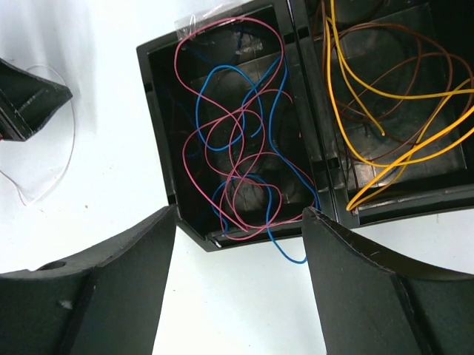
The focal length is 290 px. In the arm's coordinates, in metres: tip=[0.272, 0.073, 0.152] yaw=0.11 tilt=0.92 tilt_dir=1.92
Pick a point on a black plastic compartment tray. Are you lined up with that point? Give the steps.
Black plastic compartment tray: pixel (189, 203)
Spot straight below the gripper: (276, 194)
Gap right in the picture ≈ -0.060 m
Gap up in the picture ≈ -0.004 m
Picture right, in the arm's axes = (cos(yaw), sin(yaw)) = (cos(0.11), sin(0.11)) = (0.994, 0.110)
Picture up, in the arm's axes = (-sin(yaw), cos(yaw)) = (-0.110, 0.994)
Move = gap right · picture right + gap up · picture up = -0.060 · (0.994, 0.110) + (-0.004) · (-0.110, 0.994) = (-0.059, -0.011) m
Goal = tip + move = (0.272, 0.073) + (-0.059, -0.011) = (0.213, 0.062) m
Distance to move = √((-0.059)² + (-0.011)²) = 0.060 m
Lined up (within 0.02 m)? 0.060 ≥ 0.02, so no
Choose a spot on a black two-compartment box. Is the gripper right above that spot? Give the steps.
Black two-compartment box: pixel (437, 185)
Spot straight below the gripper: (276, 194)
Gap right in the picture ≈ 0.127 m
Gap up in the picture ≈ 0.009 m
Picture right, in the arm's axes = (cos(yaw), sin(yaw)) = (cos(0.11), sin(0.11)) = (0.994, 0.110)
Picture up, in the arm's axes = (-sin(yaw), cos(yaw)) = (-0.110, 0.994)
Move = gap right · picture right + gap up · picture up = 0.127 · (0.994, 0.110) + 0.009 · (-0.110, 0.994) = (0.125, 0.023) m
Goal = tip + move = (0.272, 0.073) + (0.125, 0.023) = (0.397, 0.096) m
Distance to move = √(0.125² + 0.023²) = 0.127 m
Lined up (within 0.02 m)? 0.127 ≥ 0.02, so no
